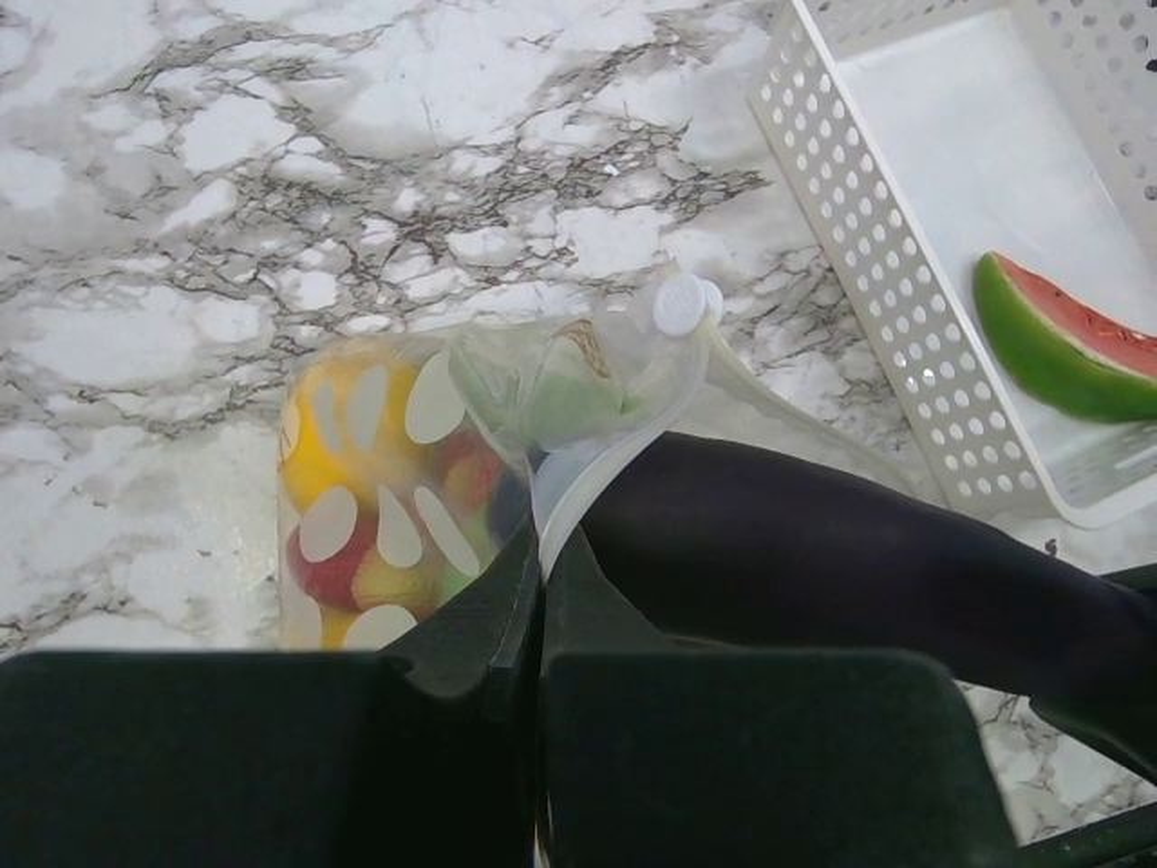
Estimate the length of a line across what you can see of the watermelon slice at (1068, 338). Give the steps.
Physical size ≈ 5.8 cm
Edges: (1038, 396), (1085, 307)
Size in pixels = √((1085 − 1038)² + (396 − 307)²) = 101 px
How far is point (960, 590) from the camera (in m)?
0.182
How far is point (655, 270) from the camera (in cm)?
38.5
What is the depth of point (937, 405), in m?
0.353
